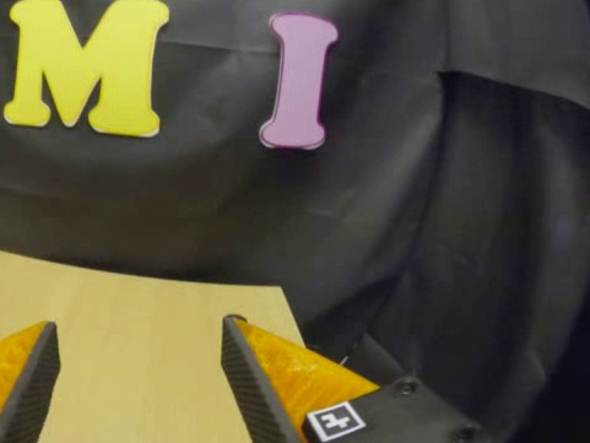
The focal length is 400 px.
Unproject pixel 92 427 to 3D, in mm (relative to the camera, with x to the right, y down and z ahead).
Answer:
(-245, 363, 437)

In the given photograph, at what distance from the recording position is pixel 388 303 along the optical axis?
1.19 meters

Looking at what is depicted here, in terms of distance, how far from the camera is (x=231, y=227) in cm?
88.0

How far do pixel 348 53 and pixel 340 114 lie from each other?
160mm

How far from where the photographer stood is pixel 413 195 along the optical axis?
1.05m

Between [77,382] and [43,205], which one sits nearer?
[77,382]

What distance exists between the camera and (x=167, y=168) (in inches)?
29.48

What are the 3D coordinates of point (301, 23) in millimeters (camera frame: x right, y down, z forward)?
(45, -459, 721)

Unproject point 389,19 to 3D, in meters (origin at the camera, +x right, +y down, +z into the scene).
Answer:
(0.285, -0.531, 0.825)

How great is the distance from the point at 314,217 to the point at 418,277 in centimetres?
43.5

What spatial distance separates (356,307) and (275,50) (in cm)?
82.6

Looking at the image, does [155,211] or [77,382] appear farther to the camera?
[155,211]

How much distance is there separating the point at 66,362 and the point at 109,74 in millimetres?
635

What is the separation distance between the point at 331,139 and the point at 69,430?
2.694 feet

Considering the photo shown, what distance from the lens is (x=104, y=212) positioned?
2.548 feet

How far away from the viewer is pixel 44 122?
648 mm

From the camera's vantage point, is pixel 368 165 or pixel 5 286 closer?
pixel 5 286

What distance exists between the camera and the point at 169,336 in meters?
0.70

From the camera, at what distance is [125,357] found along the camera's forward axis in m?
0.60

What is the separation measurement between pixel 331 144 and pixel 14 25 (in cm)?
78.8

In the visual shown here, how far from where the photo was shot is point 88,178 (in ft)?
2.35

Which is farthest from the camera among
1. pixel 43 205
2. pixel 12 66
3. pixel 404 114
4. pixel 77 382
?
pixel 404 114

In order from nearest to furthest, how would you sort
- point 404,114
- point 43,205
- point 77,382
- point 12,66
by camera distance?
point 77,382 → point 12,66 → point 43,205 → point 404,114
